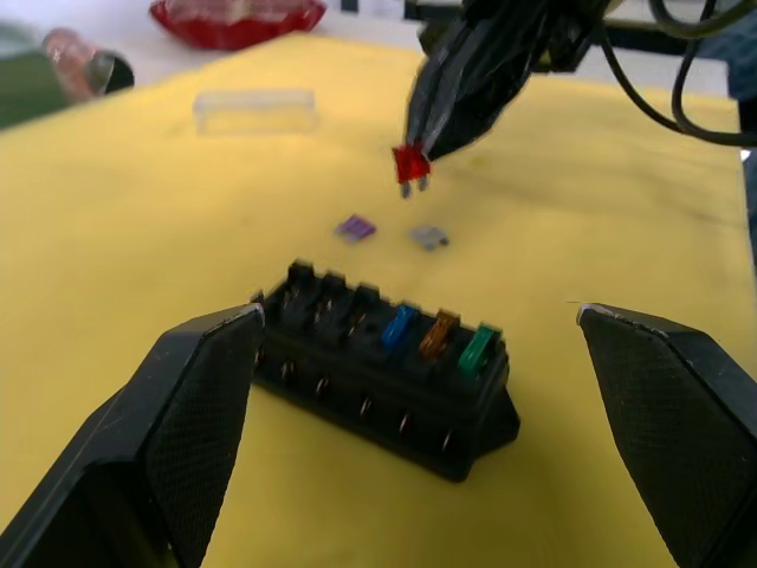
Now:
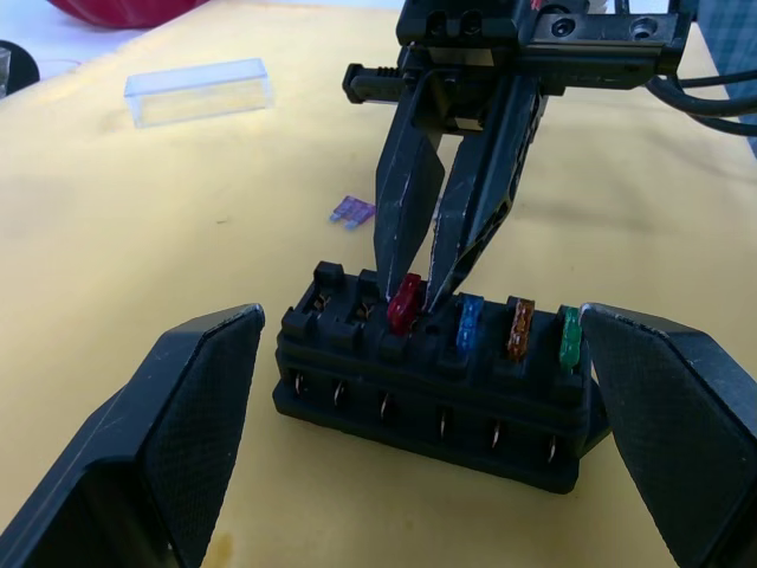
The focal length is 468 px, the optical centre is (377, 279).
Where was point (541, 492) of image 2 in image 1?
[440, 480]
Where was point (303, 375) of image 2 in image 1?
[263, 351]
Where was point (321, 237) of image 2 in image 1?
[325, 246]
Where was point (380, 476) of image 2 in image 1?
[311, 443]
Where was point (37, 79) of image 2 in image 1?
[131, 87]
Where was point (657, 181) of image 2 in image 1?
[642, 237]
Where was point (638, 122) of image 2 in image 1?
[644, 181]
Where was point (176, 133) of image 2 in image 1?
[228, 144]
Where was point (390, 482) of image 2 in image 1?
[318, 449]
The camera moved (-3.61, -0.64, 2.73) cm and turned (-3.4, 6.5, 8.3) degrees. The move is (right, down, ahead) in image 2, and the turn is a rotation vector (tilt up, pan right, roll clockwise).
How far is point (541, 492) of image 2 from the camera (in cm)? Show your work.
In image 1: (440, 480)
Lens distortion: small
Corrected for the turn = (440, 480) rotated by (3.4, -6.5, -8.3) degrees = (411, 439)
Parallax in x = 411 − 541 = -130 px
Pixels from centre = 411 − 377 = 34 px
Depth = (focal length × move right − pixels from centre × move ahead) / parallax = (468 × (-3.61) − 34 × 2.73) / (-130) = (-1689.48 − 92.82) / (-130) = -1782.3 / (-130) = 13.7 cm
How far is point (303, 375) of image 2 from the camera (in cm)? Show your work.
In image 1: (263, 351)
Lens distortion: small
Corrected for the turn = (263, 351) rotated by (3.4, -6.5, -8.3) degrees = (216, 345)
Parallax in x = 216 − 303 = -87 px
Pixels from centre = 216 − 377 = -161 px
Depth = (focal length × move right − pixels from centre × move ahead) / parallax = (468 × (-3.61) − (-161) × 2.73) / (-87) = (-1689.48 − (-439.53)) / (-87) = -1249.95 / (-87) = 14.4 cm
